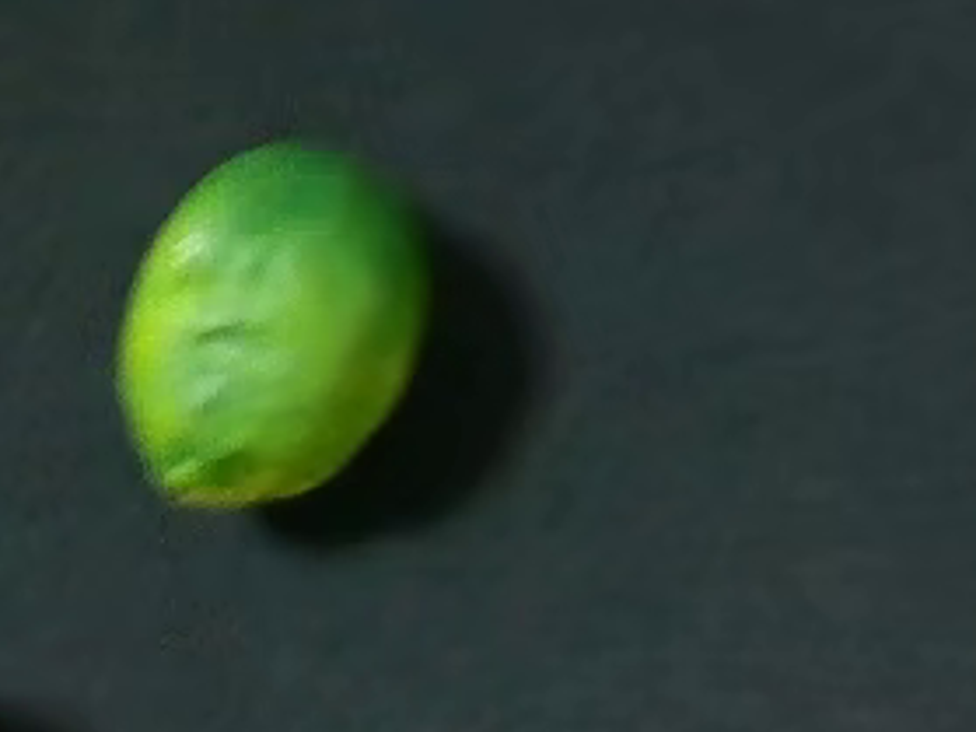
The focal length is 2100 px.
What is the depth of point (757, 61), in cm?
51.2
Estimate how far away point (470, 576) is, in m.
0.479
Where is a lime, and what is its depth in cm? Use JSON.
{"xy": [274, 320], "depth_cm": 45.2}
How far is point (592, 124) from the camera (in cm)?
51.6
